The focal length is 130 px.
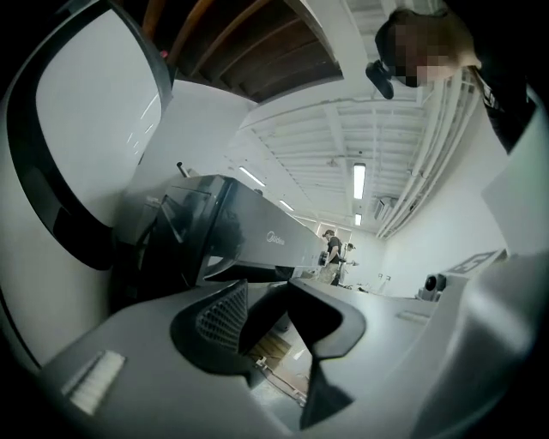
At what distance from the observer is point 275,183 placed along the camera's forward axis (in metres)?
4.455

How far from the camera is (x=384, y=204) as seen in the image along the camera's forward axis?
2.620 metres

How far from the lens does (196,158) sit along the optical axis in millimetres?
1305

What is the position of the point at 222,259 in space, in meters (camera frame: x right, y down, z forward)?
(-0.060, 0.052, 0.147)

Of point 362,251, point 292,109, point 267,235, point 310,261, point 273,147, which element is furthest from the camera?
point 362,251

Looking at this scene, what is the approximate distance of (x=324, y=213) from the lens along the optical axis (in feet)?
17.490

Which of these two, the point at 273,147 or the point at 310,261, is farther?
the point at 273,147

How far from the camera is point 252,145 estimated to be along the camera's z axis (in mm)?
2845

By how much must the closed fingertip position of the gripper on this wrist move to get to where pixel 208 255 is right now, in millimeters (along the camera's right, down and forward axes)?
(-79, -9, 24)

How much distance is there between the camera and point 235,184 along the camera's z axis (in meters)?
0.143

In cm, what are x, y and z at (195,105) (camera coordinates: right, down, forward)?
(-84.6, -122.2, 103.6)

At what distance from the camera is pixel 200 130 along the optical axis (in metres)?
1.207

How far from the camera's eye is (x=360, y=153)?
1.894 m

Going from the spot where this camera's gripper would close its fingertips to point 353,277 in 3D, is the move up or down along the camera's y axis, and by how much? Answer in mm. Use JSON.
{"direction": "down", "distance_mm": 2144}

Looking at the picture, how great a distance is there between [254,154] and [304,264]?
346.5 centimetres

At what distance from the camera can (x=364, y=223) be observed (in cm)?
420.6

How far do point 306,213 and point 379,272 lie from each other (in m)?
3.624

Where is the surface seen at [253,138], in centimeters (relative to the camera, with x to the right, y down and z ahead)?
(-40.8, -171.9, 257.6)

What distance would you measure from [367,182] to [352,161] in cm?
79.3

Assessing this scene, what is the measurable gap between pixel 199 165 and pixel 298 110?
142.6 centimetres

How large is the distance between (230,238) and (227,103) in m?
1.959

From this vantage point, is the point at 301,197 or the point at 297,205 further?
the point at 297,205

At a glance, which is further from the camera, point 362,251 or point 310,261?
point 362,251

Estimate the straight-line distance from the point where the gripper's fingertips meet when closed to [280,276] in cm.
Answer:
12.4

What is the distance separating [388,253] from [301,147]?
4.373 metres

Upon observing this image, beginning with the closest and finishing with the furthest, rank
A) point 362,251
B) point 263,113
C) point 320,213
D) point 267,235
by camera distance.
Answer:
1. point 267,235
2. point 263,113
3. point 362,251
4. point 320,213

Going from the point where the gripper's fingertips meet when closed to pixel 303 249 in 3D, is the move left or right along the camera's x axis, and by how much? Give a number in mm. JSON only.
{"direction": "right", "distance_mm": 64}
